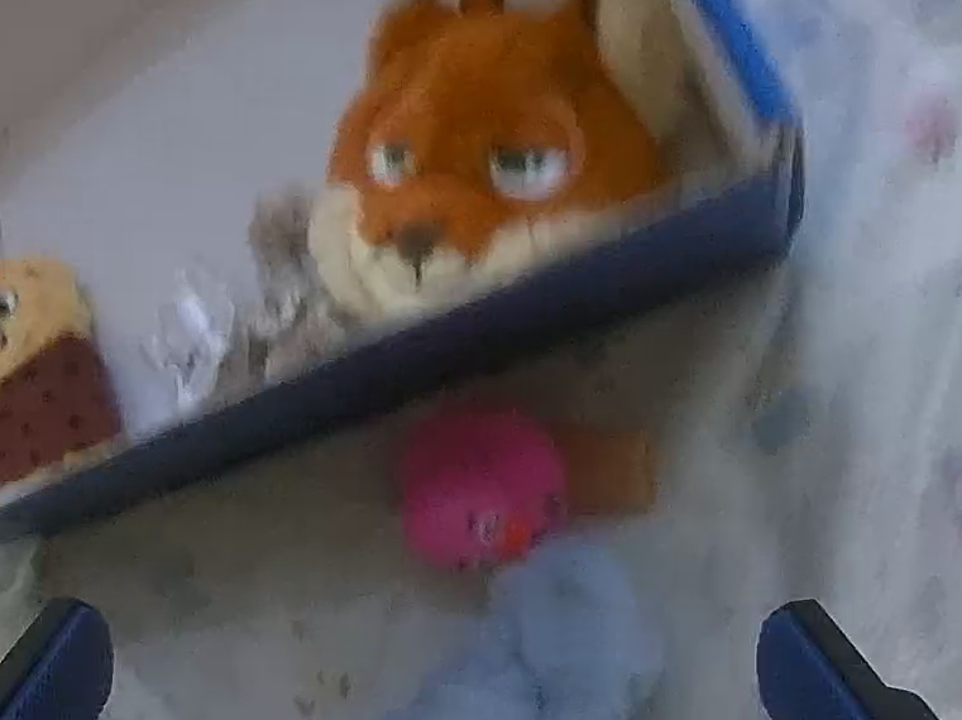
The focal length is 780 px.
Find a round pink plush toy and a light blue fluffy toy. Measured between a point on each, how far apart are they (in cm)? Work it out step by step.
Round pink plush toy: at (478, 478), depth ≈ 18.9 cm
Light blue fluffy toy: at (561, 660), depth ≈ 17.0 cm
Gap across the image ≈ 4.4 cm
Depth gap = 18.9 − 17.0 = 1.9 cm
Total distance = √(gap across the image² + depth gap²) = √(4.4² + 1.9²) = 4.8 cm
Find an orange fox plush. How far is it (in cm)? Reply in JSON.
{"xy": [492, 147], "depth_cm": 18.6}
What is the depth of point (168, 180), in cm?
29.5
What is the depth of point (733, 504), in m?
0.186
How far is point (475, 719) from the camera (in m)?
0.172
